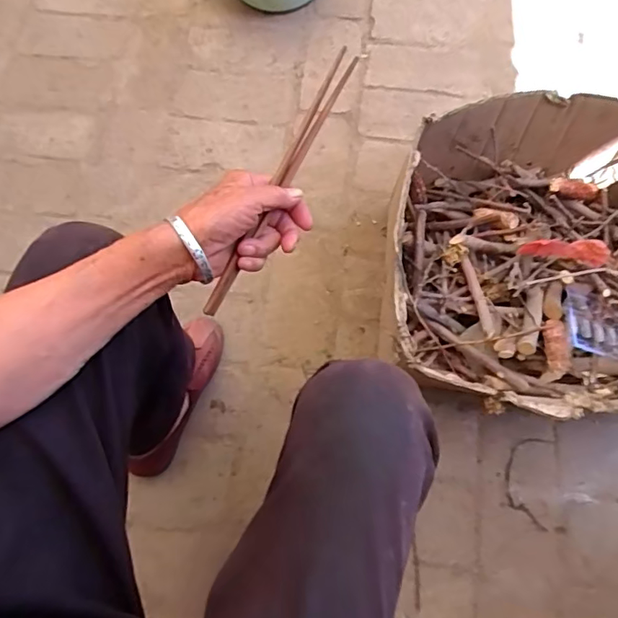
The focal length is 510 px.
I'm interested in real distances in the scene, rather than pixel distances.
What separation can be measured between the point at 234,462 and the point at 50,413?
17.61 inches

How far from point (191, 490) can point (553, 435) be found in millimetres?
563

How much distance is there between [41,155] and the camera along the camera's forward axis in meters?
0.97

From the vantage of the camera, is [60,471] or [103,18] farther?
[103,18]

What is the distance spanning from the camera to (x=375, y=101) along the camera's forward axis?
962 mm

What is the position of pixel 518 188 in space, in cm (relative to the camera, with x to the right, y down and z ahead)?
(31.4, -18.1, 73.7)

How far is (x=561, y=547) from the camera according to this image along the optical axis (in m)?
0.74

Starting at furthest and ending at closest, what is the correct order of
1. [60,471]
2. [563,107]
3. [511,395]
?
[563,107], [511,395], [60,471]

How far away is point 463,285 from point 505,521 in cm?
35.4

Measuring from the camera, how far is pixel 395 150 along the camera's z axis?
915 mm

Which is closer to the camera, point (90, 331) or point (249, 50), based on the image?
point (90, 331)

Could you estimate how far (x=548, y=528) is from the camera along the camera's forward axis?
75.0 cm

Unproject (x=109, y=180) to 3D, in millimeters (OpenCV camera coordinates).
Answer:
(-366, -238, 945)

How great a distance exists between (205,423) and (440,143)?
1.823ft

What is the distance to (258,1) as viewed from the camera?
1.00m

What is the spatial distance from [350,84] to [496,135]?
1.170 feet

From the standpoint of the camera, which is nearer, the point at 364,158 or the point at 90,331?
the point at 90,331

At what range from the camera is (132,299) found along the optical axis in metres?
0.39

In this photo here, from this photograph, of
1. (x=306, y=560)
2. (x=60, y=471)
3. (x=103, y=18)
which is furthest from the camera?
(x=103, y=18)

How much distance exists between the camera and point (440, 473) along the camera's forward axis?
2.559 feet

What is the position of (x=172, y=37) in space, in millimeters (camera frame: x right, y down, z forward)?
(-288, -577, 1061)

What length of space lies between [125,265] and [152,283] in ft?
0.08

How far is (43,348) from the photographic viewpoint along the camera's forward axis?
368mm
